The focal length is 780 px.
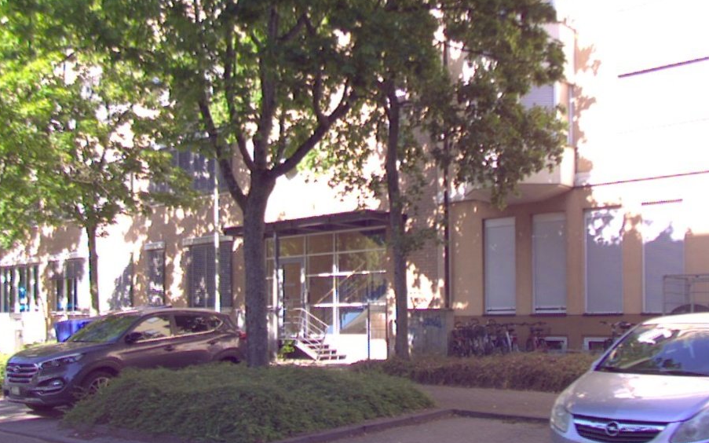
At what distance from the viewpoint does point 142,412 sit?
385 inches

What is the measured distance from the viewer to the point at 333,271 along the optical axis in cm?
2389

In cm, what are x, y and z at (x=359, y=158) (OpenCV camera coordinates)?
(12, -147, 1925)

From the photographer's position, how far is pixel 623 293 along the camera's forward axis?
59.0 feet

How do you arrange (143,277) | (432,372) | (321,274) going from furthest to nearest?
(143,277)
(321,274)
(432,372)

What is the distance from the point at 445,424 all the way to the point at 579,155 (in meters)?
10.2

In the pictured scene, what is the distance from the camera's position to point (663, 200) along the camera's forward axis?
1752 centimetres

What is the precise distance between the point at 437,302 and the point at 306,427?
12.3 metres

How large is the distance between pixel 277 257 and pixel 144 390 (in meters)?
13.4

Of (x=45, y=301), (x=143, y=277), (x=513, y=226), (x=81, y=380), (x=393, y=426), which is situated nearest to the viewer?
(x=393, y=426)

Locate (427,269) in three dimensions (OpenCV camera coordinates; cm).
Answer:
(200, 130, 2144)

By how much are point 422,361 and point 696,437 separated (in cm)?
1315

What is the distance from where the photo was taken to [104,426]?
10.2 meters

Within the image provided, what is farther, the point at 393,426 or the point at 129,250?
the point at 129,250

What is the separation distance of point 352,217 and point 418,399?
10538 mm

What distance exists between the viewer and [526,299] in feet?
63.7

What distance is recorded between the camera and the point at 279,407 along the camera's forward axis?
9156 millimetres

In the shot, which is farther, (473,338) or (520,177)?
(473,338)

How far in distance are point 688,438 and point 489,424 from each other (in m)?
4.87

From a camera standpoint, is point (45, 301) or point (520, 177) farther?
point (45, 301)

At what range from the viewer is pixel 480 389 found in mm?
14080

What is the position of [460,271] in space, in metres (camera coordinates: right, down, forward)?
(2.79, 1.30, 20.75)

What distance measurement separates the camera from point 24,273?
1436 inches
